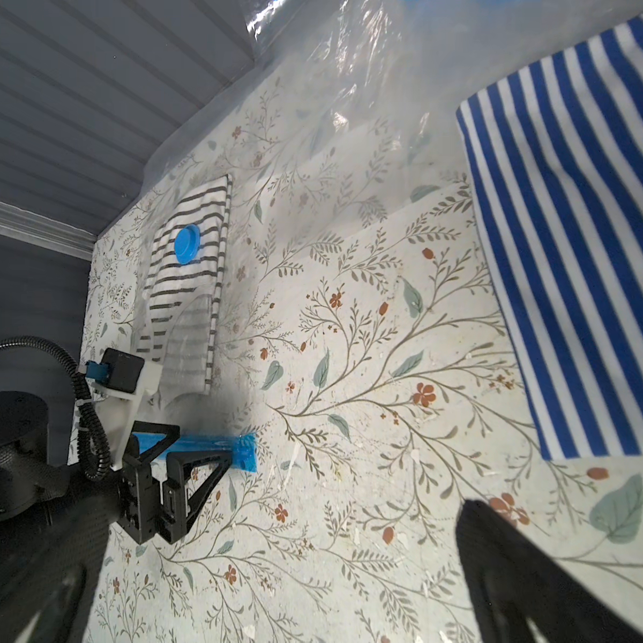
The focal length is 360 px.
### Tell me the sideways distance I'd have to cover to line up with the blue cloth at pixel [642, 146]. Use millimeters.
146 mm to the right.

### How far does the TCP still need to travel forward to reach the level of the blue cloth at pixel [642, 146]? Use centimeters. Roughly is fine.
10 cm more.

